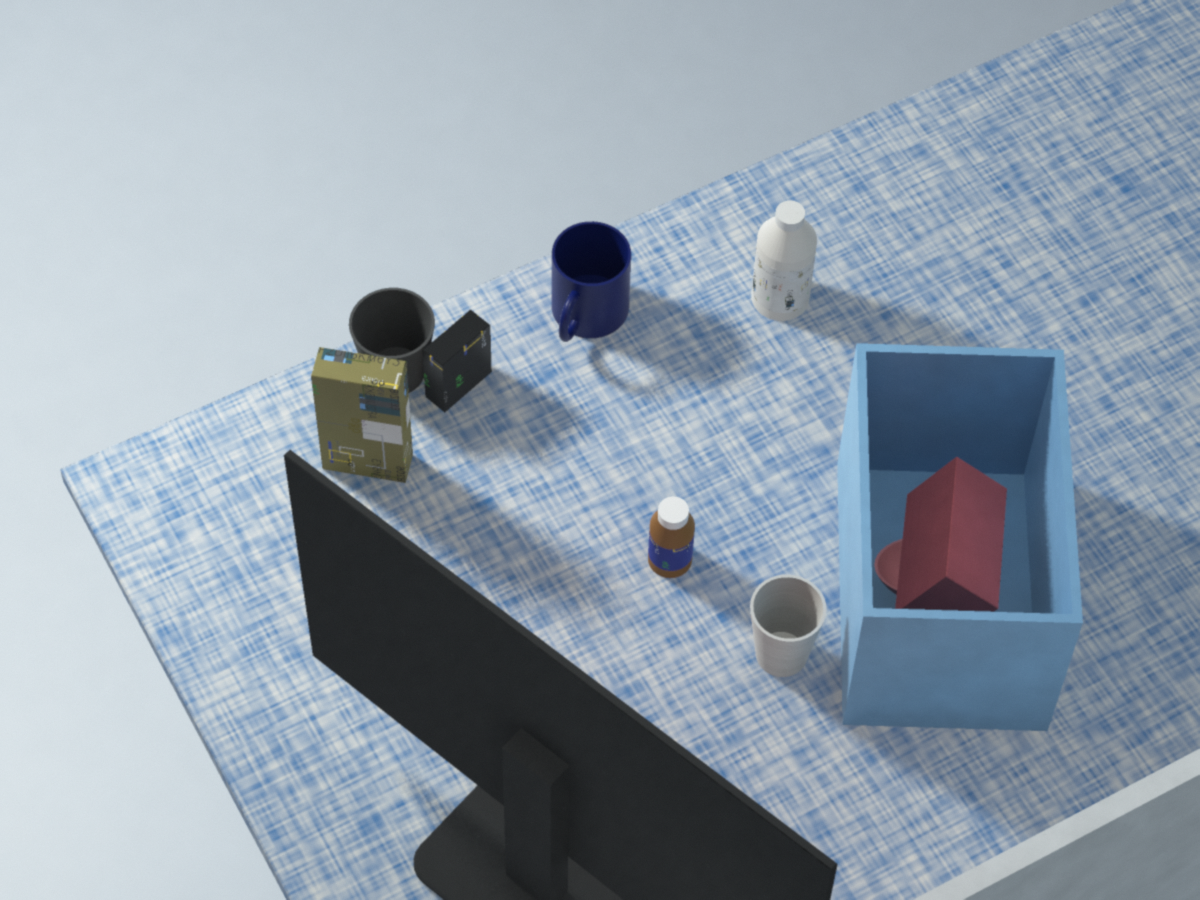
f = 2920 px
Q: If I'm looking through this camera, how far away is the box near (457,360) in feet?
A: 9.7 ft
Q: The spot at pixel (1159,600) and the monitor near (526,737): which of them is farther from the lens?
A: The spot at pixel (1159,600)
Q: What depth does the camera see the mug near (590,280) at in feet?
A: 10.2 ft
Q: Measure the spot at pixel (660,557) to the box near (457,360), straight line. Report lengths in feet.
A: 1.0 ft
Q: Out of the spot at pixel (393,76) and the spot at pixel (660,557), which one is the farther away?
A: The spot at pixel (393,76)
